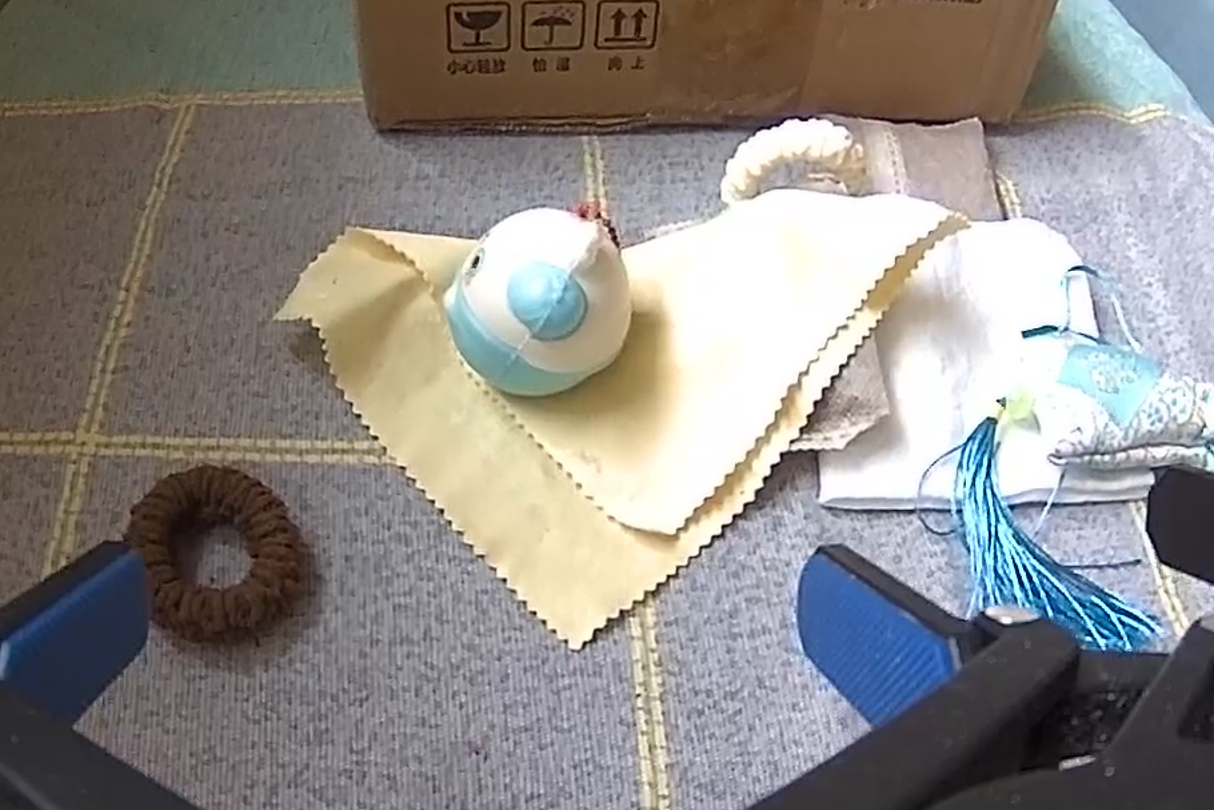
[request] Which is horizontally closer to the left edge of the image, the brown scrunchie or the tassel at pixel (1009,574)?
[reply] the brown scrunchie
[request] Which half of the photo, right or left, would you crop off to keep the tassel?
[reply] left
[request] Gust hitting the brown scrunchie on its outward-facing side: would it move left or right in the photo?
[reply] right
[request] If a waterline drawn on the image rose steadily from its bottom edge, which of the tassel or the white-and-blue plush ball would it reach first?
[reply] the tassel
